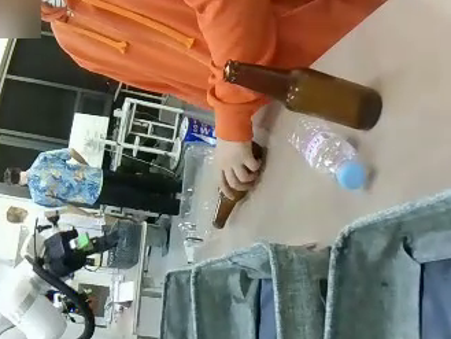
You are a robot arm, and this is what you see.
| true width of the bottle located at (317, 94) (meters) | 0.051 |
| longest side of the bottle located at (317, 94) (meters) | 0.191 |
